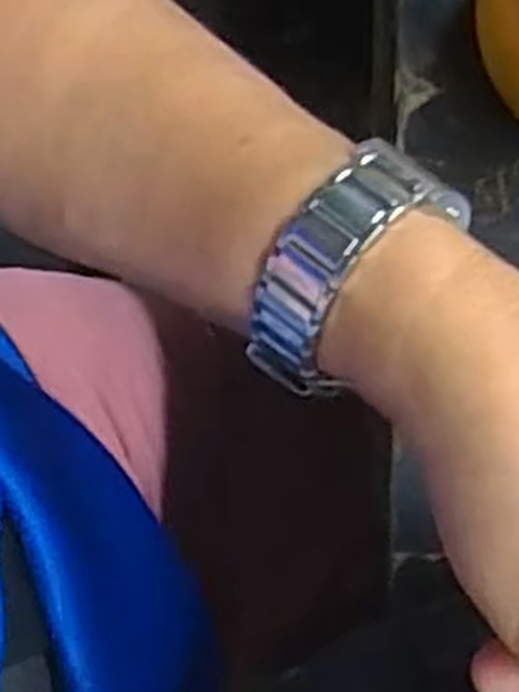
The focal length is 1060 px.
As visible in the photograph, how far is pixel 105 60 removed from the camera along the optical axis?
0.776ft

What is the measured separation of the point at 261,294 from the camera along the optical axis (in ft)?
0.72

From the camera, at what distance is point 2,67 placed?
0.24m

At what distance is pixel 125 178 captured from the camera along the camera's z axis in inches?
9.14

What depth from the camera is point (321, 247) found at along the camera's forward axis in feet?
0.68

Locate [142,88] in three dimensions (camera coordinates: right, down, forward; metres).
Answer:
(-0.025, -0.056, 0.233)

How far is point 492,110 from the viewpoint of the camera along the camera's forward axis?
32.7 centimetres

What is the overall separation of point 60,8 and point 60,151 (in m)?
0.03

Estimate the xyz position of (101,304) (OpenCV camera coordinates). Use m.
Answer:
(-0.070, -0.019, 0.484)

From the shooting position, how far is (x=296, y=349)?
0.730ft

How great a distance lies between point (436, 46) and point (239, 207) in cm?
14.7

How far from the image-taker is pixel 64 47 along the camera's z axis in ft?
0.78

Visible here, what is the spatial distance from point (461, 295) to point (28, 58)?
11.2cm

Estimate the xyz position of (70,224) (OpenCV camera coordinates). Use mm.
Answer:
(-42, -28, 245)

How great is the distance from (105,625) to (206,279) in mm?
132

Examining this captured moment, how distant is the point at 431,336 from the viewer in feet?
0.64
